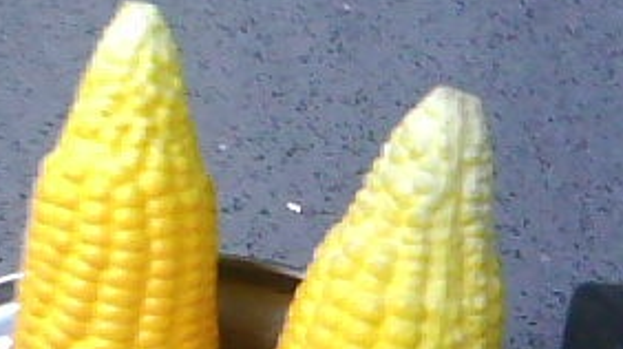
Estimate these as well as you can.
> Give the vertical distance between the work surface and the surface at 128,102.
Roughly 19.3 centimetres.
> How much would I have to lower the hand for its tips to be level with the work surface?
Roughly 24.1 centimetres.
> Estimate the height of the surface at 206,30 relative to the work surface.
Roughly 0.0 centimetres.
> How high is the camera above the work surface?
Roughly 34.7 centimetres.
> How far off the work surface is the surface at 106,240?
Roughly 17.8 centimetres.
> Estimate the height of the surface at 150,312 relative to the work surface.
Roughly 16.5 centimetres.
